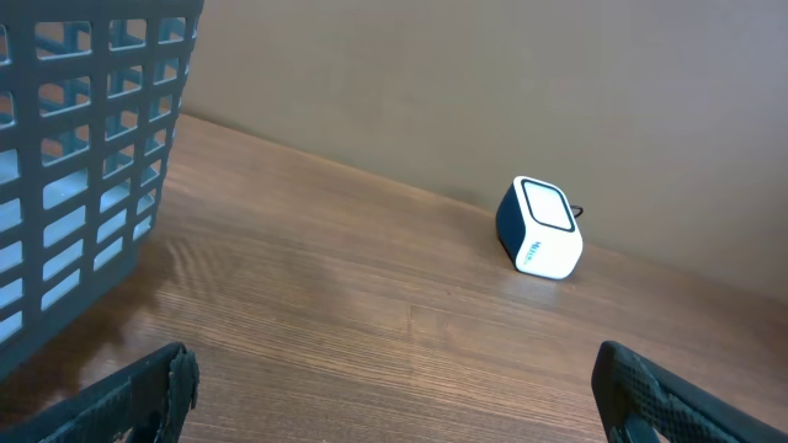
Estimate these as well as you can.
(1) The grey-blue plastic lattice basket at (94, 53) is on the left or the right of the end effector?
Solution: Left
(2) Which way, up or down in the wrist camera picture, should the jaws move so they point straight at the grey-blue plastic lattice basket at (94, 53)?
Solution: Up
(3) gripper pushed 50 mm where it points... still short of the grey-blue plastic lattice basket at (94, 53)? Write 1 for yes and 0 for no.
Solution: 1
